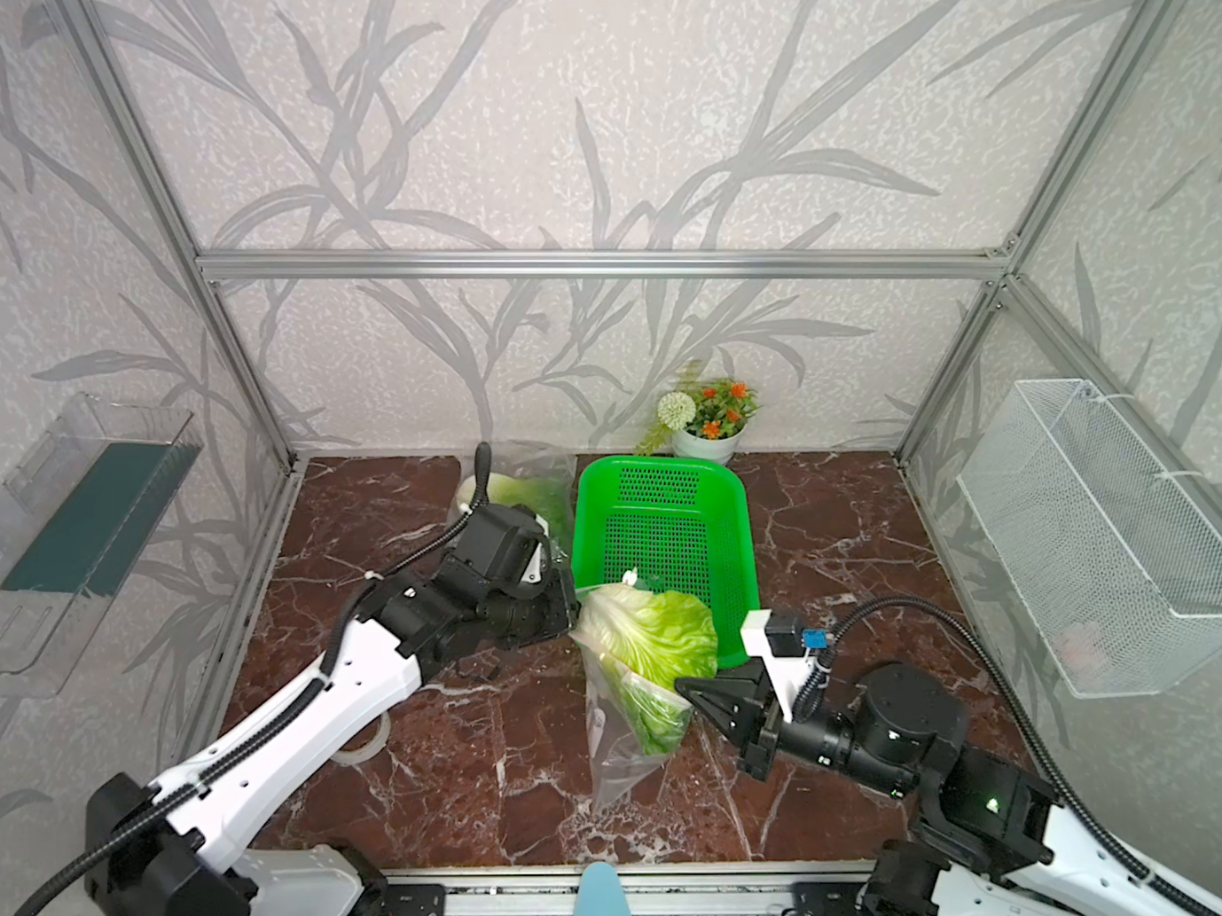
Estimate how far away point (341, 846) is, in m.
0.683
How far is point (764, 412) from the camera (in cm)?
121.2
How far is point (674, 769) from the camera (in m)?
0.865
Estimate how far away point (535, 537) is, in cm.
58.3
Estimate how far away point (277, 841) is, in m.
0.811
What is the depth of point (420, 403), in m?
1.186
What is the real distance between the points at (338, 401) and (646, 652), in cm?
80.8
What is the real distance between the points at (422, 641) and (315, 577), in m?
0.637
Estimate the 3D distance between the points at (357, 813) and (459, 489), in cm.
51.5
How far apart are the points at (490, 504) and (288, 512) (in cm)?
71.0
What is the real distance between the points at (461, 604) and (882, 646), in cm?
72.3
